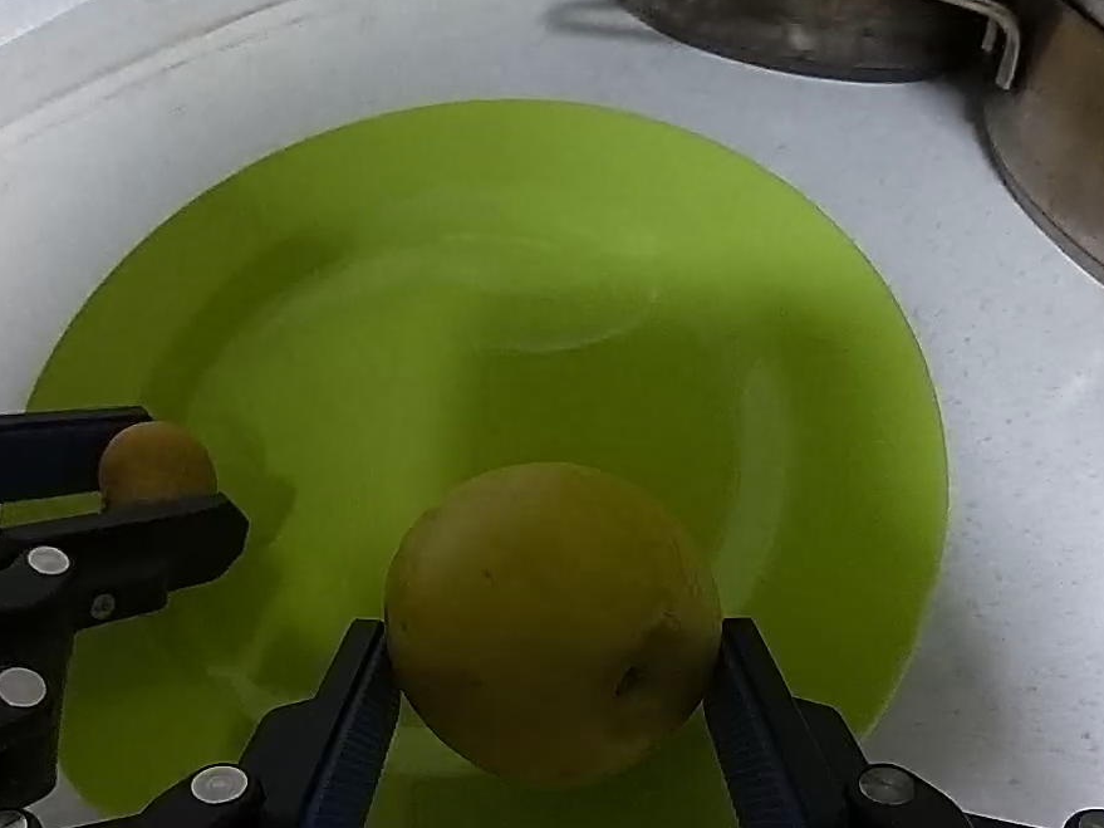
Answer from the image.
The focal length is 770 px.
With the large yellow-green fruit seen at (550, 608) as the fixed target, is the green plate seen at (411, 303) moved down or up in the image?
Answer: Down.
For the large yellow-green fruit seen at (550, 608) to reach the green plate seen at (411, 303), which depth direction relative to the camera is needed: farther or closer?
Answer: Farther.
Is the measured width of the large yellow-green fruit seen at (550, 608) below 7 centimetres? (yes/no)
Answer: Yes.
